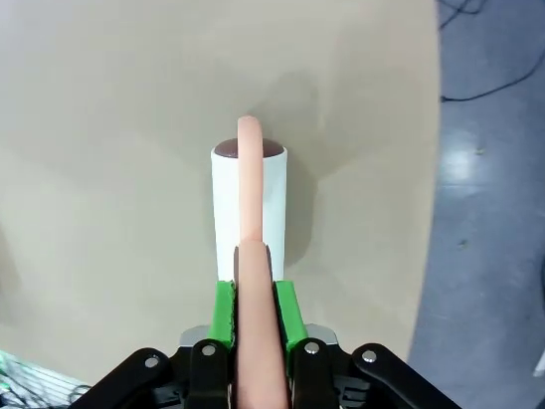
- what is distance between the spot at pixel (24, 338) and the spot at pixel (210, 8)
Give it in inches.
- 19.4 in
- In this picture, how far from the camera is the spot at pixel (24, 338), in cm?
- 40.7 cm
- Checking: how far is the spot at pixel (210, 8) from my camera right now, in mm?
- 212 mm
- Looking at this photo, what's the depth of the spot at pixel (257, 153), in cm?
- 17.1 cm
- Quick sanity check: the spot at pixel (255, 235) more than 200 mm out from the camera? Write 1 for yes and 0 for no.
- 0
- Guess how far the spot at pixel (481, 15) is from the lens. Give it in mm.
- 872 mm
